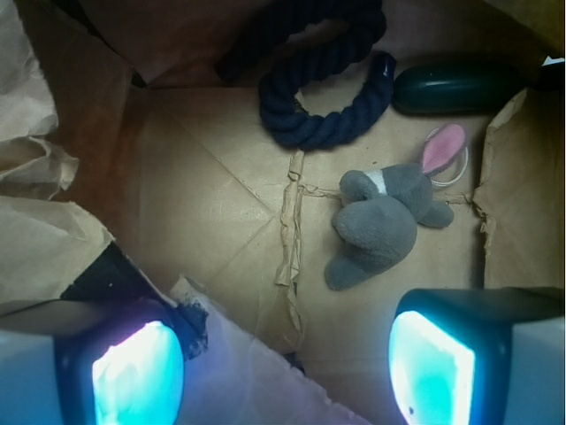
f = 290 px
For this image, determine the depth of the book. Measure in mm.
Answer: not in view
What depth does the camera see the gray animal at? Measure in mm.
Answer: 114
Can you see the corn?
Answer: nope
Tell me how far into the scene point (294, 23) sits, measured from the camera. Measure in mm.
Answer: 136
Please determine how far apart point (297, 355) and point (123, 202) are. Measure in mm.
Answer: 128
